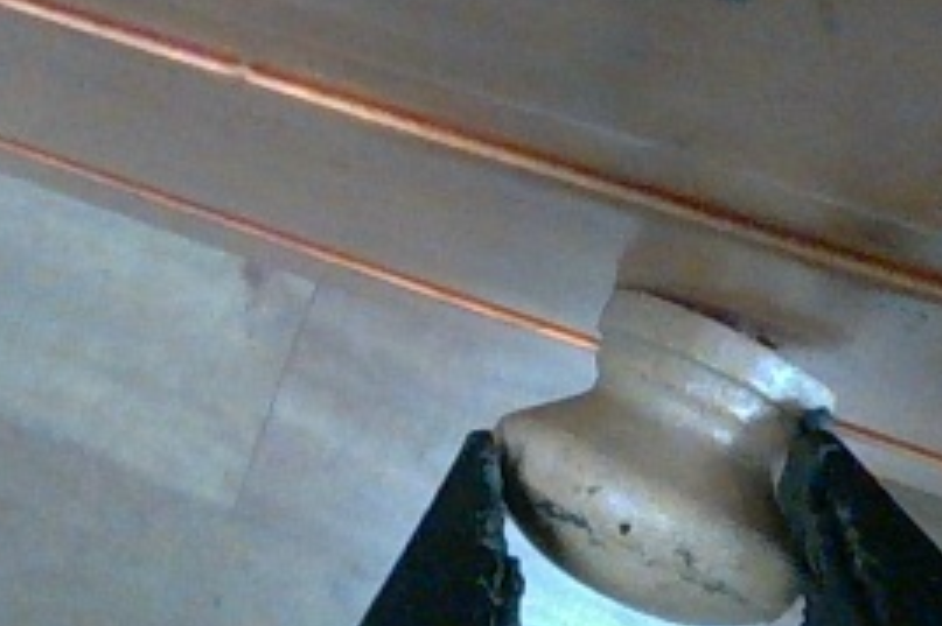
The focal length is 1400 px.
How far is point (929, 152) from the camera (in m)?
0.066
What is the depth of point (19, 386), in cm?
45.0
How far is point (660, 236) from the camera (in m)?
0.084
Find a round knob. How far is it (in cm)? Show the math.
Position in the image: (660, 424)
Opposite edges: (610, 595), (730, 327)
Apparent size = sqrt((730 - 610)**2 + (595 - 327)**2) = 294 px
Actual size ~ 2.0 cm
Distance from the camera = focal length * actual size / apparent size = 1400 * 2.0 / 294 = 9.5 cm
